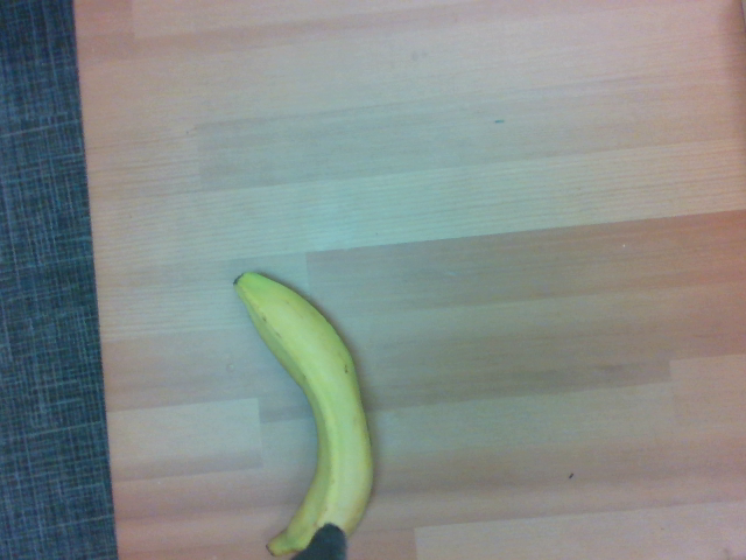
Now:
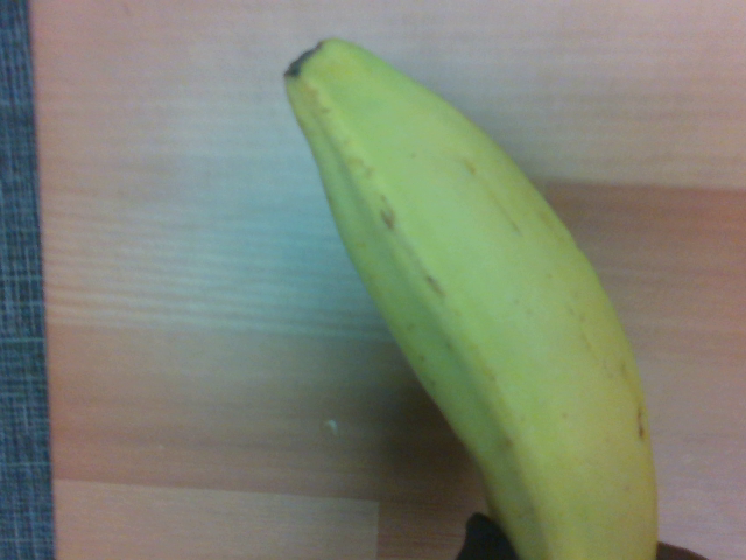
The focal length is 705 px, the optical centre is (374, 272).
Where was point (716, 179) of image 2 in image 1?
[367, 241]
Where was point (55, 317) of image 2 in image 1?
[106, 338]
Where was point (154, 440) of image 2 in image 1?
[154, 387]
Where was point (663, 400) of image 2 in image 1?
[366, 333]
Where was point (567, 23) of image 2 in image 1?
[298, 191]
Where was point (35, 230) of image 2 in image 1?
[95, 302]
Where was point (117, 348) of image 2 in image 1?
[134, 348]
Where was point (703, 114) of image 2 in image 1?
[357, 217]
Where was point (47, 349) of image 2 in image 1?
[101, 354]
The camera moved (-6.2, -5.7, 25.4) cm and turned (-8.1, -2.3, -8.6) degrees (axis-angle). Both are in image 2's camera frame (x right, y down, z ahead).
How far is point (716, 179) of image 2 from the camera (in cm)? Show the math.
In image 1: (367, 241)
Lens distortion: small
Without the rotation = (367, 241) rotated by (8.1, 2.3, 8.6) degrees = (408, 142)
Parallax in x = 408 - 716 = -308 px
Pixels from centre = 408 - 374 = 34 px
Depth = (focal length · move right - pixels from centre · move ahead) / parallax = (705 · (-6.2) - 34 · 25.4) / (-308) = (-4371 - 863.6) / (-308) = -5234.6 / (-308) = 17.0 cm
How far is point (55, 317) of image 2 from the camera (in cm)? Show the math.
In image 1: (106, 338)
Lens distortion: small
Without the rotation = (106, 338) rotated by (8.1, 2.3, 8.6) degrees = (138, 200)
Parallax in y = 200 - 317 = -117 px
Pixels from centre = 200 - 272 = -72 px
Depth = (focal length · move down - pixels from centre · move ahead) / parallax = (705 · (-5.7) - (-72) · 25.4) / (-117) = (-4018.5 - (-1828.8)) / (-117) = -2189.7 / (-117) = 18.7 cm
